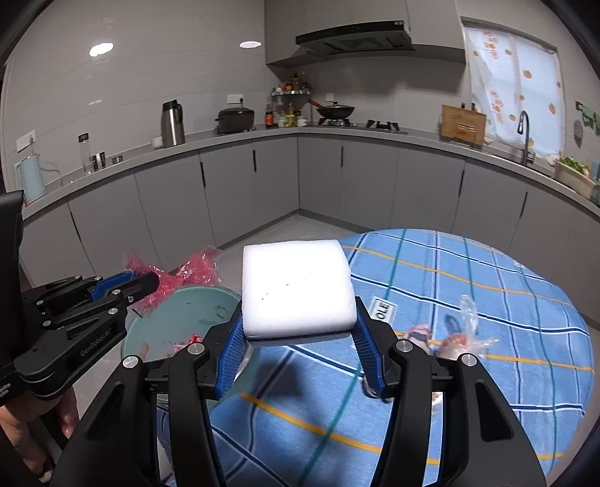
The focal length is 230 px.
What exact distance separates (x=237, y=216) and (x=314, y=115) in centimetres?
138.1

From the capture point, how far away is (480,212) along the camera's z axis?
1036 millimetres

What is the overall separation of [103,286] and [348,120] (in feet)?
7.21

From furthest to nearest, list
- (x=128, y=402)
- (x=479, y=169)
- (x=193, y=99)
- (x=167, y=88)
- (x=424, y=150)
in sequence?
(x=193, y=99)
(x=167, y=88)
(x=424, y=150)
(x=479, y=169)
(x=128, y=402)

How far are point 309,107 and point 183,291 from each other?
7.515 ft

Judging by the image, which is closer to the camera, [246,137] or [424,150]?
[424,150]

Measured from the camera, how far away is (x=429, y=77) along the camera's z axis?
1232 millimetres

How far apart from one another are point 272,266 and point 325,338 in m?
0.05

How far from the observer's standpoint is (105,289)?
13.8 centimetres

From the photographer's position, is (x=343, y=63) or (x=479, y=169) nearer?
(x=479, y=169)

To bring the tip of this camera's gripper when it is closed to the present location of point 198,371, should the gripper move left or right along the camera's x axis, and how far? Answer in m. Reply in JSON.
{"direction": "left", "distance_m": 0.034}

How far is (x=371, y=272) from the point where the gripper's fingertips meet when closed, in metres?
0.27

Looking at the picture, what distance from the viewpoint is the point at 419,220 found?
1.34 metres

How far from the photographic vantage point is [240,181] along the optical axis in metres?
1.45

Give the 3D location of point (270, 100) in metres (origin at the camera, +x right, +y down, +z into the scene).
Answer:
(-0.267, -1.454, 1.988)

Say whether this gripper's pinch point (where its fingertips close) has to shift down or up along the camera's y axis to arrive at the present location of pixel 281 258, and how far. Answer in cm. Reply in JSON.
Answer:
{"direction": "up", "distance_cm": 3.0}

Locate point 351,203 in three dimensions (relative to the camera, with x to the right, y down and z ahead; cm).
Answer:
(39.9, -30.9, 164.4)

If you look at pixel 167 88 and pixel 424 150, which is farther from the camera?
pixel 167 88

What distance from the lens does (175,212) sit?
1166 millimetres

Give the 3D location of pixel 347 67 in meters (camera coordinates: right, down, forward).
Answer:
(0.460, -1.633, 1.627)

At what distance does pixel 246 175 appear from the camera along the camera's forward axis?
1465 mm

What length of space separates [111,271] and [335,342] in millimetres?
1240

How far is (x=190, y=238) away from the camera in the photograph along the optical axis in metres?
1.30

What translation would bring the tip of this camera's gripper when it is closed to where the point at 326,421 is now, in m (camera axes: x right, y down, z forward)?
(0.026, 0.129, 0.041)

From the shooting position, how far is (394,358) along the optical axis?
0.229 feet

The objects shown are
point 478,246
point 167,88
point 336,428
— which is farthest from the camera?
point 167,88

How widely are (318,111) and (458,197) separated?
1.23 m
